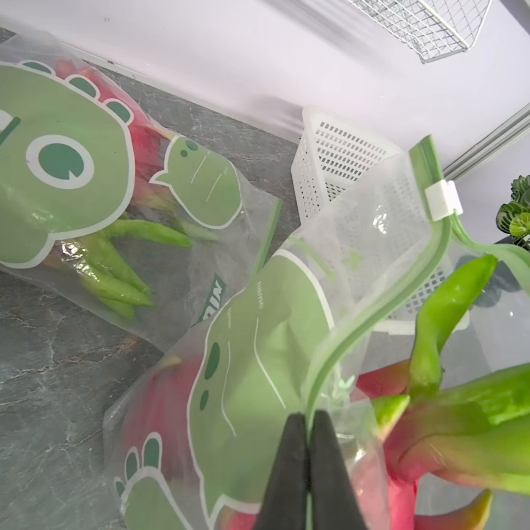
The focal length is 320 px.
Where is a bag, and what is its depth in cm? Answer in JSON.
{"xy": [28, 168], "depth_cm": 24.5}
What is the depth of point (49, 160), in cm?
25.5
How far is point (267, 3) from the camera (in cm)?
45.4
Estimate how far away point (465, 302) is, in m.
0.131
